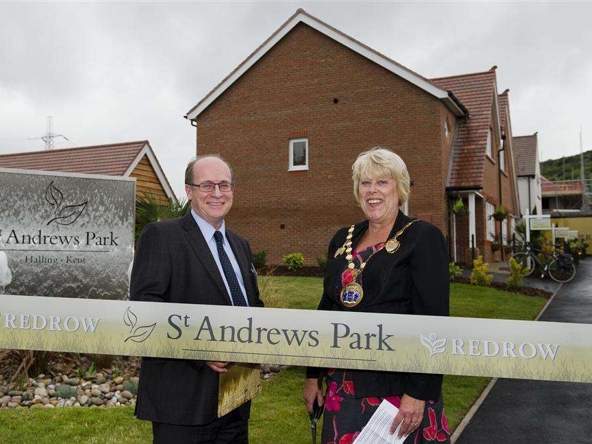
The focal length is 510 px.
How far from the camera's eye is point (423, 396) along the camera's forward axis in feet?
7.58

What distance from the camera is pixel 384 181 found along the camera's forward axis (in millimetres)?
2619

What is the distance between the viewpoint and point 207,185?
2.69m

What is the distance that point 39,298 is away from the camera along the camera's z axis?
2.54m

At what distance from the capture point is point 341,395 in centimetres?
249

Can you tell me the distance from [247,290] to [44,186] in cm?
451

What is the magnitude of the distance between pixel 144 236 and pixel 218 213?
405 millimetres

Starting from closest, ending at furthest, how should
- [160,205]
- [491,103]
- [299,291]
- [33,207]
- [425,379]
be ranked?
1. [425,379]
2. [33,207]
3. [160,205]
4. [299,291]
5. [491,103]

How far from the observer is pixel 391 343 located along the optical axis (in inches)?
92.6

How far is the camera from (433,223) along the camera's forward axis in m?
16.7

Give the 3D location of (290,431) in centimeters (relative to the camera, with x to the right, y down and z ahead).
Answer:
(-5, 197, 474)

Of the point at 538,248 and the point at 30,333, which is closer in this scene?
the point at 30,333

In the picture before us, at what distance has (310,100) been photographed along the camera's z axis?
18.6 metres

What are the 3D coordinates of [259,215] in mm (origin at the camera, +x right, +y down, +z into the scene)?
(-1411, -267, 19172)

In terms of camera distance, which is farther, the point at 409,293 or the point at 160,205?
the point at 160,205

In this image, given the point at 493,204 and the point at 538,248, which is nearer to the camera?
the point at 538,248

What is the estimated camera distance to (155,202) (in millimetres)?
8556

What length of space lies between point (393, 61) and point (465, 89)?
18.9 feet

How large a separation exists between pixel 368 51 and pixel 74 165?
42.8ft

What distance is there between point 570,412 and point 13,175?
22.7 ft

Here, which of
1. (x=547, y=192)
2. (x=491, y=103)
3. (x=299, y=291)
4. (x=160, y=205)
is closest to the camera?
(x=160, y=205)

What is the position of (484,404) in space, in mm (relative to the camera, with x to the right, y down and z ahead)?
(2112, 2046, 5726)

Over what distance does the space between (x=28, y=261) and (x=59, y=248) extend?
0.39m
